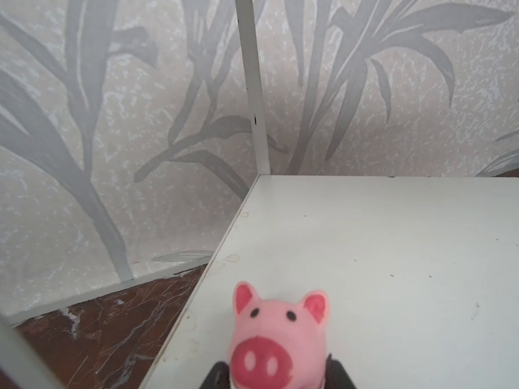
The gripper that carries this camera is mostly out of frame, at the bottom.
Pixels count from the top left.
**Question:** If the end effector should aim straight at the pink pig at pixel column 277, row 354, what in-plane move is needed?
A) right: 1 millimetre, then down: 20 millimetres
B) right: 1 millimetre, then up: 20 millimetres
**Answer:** B

